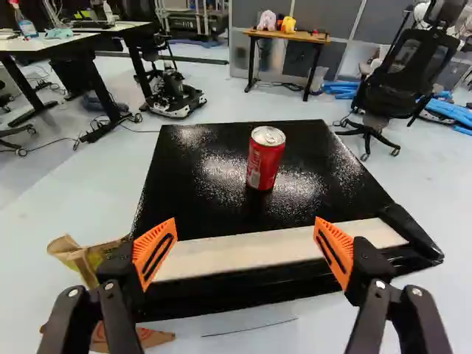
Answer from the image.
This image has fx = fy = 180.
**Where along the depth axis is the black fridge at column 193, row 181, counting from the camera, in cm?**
Somewhere near 34.2cm.

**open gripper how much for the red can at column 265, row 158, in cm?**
Close to 5.3cm.

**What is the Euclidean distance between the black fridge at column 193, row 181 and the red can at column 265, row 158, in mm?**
About 151mm apart.

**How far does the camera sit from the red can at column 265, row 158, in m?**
About 0.278m.

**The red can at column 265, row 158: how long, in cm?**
Looks like 11.5cm.

